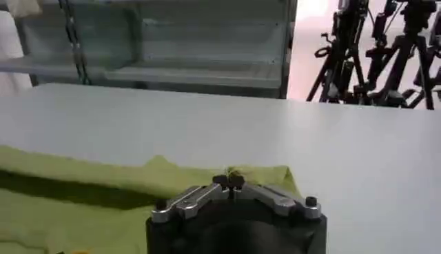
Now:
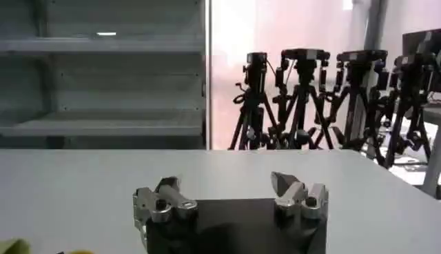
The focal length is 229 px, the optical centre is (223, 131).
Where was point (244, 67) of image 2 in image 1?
[336, 14]
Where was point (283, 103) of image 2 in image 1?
[378, 57]
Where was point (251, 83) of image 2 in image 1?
[343, 32]
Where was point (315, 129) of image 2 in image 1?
[413, 91]
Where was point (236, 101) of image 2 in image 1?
[317, 54]
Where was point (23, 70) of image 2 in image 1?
[117, 19]
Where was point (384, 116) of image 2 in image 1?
out of view
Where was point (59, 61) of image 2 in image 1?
[144, 11]
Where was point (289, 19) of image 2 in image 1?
out of view
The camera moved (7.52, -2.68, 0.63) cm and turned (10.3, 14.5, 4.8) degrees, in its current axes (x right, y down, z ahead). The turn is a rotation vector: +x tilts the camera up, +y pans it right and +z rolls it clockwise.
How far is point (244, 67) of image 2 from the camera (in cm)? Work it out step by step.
Match in image 1: (336, 14)
Lens distortion: small
With the camera's turn undone = (336, 14) rotated by (-10.3, -14.5, -4.8) degrees = (259, 63)
Parallax in x = 259 - 244 = 15 px
Pixels from centre = 259 - 223 = 36 px
Depth = (focal length * move right - pixels from centre * move ahead) / parallax = (229 * 7.52 - 36 * 0.63) / 15 = (1722.08 - 22.68) / 15 = 1699.4 / 15 = 113.3 cm
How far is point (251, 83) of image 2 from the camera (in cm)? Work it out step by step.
Match in image 1: (343, 32)
Lens distortion: small
With the camera's turn undone = (343, 32) rotated by (-10.3, -14.5, -4.8) degrees = (266, 78)
Parallax in x = 266 - 251 = 15 px
Pixels from centre = 266 - 223 = 43 px
Depth = (focal length * move right - pixels from centre * move ahead) / parallax = (229 * 7.52 - 43 * 0.63) / 15 = (1722.08 - 27.09) / 15 = 1694.99 / 15 = 113.0 cm
